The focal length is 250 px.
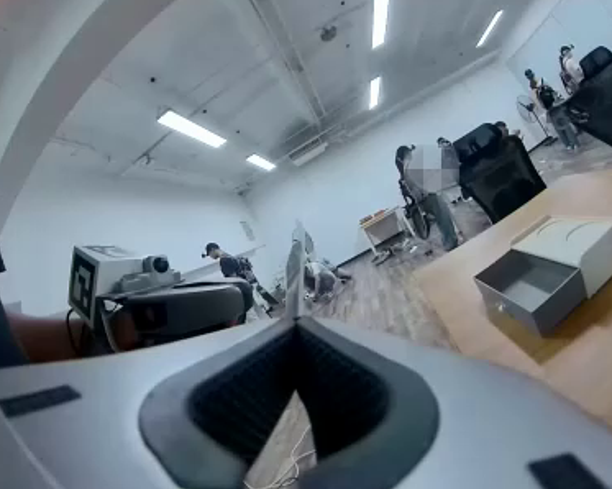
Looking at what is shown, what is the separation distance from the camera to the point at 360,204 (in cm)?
520.2

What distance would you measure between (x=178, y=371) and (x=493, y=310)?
63.2 centimetres

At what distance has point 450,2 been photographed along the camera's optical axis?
2.838 m

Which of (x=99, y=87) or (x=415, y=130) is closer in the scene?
(x=99, y=87)

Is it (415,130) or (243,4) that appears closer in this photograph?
(243,4)

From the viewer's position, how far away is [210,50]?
2.074m

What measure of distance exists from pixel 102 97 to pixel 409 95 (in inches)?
219.61

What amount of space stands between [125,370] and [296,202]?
5.554 meters

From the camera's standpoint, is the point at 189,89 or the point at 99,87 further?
the point at 189,89

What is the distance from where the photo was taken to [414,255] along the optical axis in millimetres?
3933

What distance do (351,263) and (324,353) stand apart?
17.385 ft

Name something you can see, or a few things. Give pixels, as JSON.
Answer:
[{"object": "carton", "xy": [535, 291]}]

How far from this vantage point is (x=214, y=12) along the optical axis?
165.7cm

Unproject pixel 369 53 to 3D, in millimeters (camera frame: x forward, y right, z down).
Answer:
(3567, 1220, -3394)

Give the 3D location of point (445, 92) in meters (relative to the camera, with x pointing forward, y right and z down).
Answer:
(4.547, 3.265, -3.315)

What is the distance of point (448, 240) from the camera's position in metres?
3.287

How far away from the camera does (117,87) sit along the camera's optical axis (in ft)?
6.010

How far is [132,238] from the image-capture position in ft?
8.945
